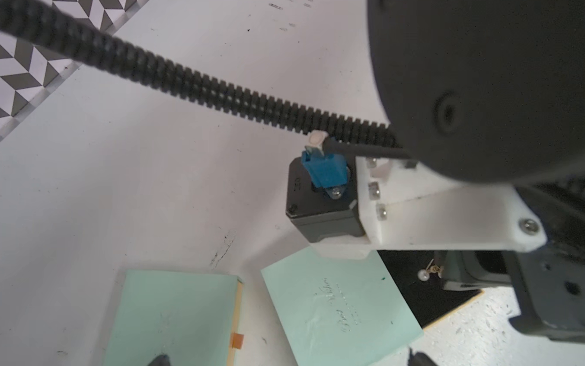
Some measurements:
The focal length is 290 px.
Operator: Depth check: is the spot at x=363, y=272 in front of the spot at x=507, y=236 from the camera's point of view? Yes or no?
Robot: No.
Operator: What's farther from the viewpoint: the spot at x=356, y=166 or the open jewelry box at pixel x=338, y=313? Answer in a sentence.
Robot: Comparing how far the spot at x=356, y=166 and the open jewelry box at pixel x=338, y=313 are from the camera, the farther is the open jewelry box at pixel x=338, y=313.
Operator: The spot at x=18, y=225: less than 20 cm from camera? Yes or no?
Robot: No.
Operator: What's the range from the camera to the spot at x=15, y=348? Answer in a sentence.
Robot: Measured from the camera, the spot at x=15, y=348 is 22.4 cm away.
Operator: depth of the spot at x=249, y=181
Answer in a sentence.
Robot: The camera sees the spot at x=249, y=181 at a depth of 29.1 cm.
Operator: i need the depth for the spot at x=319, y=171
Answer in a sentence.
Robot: The camera is separated from the spot at x=319, y=171 by 11.2 cm.
